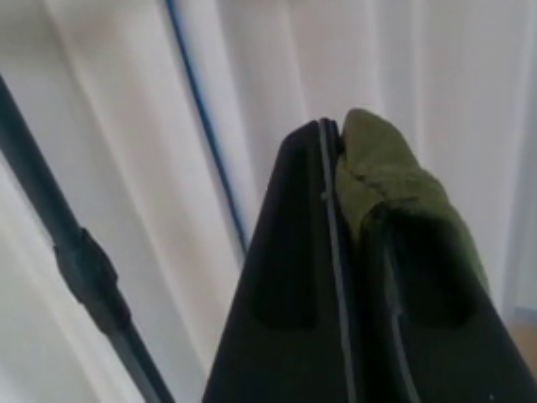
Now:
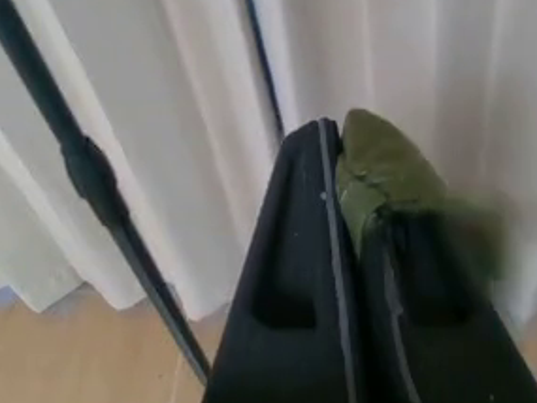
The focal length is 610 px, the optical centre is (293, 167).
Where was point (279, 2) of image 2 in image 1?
[225, 71]
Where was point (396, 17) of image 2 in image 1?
[334, 69]
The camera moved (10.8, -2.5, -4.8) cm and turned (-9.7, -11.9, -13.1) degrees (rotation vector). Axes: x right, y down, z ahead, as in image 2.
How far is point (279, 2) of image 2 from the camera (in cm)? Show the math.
In image 1: (225, 71)
Lens distortion: small
Without the rotation = (225, 71) rotated by (9.7, 11.9, 13.1) degrees = (388, -38)
Parallax in x = 388 - 279 = 109 px
Pixels from centre = 388 - 293 = 95 px
Depth = (focal length × move right - pixels from centre × move ahead) / parallax = (610 × 10.8 - 95 × (-4.8)) / 109 = (6588 - (-456)) / 109 = 7044 / 109 = 64.6 cm
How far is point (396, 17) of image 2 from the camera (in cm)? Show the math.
In image 1: (334, 69)
Lens distortion: small
Without the rotation = (334, 69) rotated by (9.7, 11.9, 13.1) degrees = (505, -19)
Parallax in x = 505 - 396 = 109 px
Pixels from centre = 505 - 293 = 212 px
Depth = (focal length × move right - pixels from centre × move ahead) / parallax = (610 × 10.8 - 212 × (-4.8)) / 109 = (6588 - (-1017.6)) / 109 = 7605.6 / 109 = 69.8 cm
